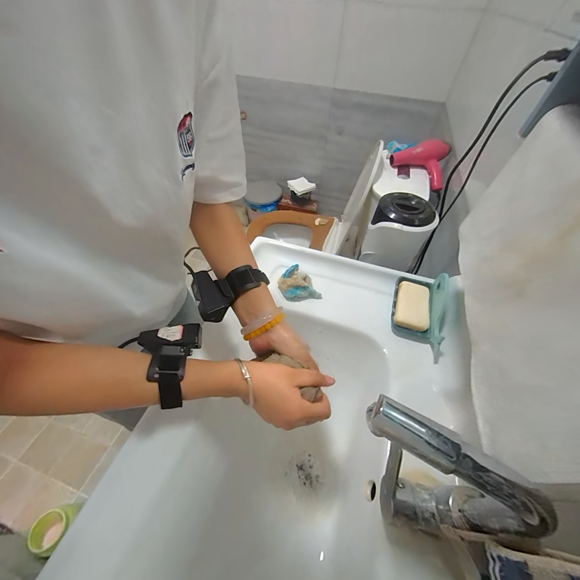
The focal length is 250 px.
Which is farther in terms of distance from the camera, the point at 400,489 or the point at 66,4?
the point at 400,489

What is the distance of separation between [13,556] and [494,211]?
1416 millimetres

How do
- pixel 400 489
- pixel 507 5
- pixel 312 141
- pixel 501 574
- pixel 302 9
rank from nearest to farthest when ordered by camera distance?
pixel 501 574
pixel 400 489
pixel 507 5
pixel 302 9
pixel 312 141

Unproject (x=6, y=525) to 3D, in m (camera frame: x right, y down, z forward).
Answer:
(-0.972, 0.809, 0.867)

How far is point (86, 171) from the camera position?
0.192 m

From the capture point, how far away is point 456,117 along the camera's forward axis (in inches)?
43.61

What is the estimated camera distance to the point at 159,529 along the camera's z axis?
0.319m

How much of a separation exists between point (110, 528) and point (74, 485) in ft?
3.468

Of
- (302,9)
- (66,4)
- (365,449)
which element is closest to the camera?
(66,4)

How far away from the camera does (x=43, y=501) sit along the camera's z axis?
94.9 centimetres

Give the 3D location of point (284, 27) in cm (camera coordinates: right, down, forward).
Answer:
(-2.6, -126.6, 122.0)

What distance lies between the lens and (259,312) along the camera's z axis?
0.337 m

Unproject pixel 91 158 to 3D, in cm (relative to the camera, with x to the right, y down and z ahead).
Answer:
(-15.0, -9.9, 19.1)

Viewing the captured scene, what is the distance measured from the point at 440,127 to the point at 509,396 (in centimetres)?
137.0

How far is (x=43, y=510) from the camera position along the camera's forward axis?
0.935 m

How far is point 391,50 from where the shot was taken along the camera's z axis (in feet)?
3.878

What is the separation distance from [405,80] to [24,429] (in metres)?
2.344

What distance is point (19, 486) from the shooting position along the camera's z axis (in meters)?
0.956

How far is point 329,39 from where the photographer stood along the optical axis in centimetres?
119.5

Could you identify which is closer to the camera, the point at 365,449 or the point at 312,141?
the point at 365,449

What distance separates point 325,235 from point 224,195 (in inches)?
39.33

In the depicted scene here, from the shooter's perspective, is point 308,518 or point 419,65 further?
point 419,65

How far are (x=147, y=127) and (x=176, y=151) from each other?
0.031 metres
